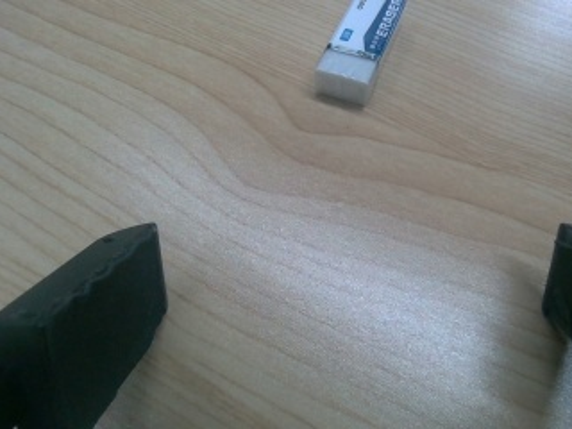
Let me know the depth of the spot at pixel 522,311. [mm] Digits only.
91

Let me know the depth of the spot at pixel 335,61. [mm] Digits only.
119

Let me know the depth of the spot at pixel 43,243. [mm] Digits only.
110

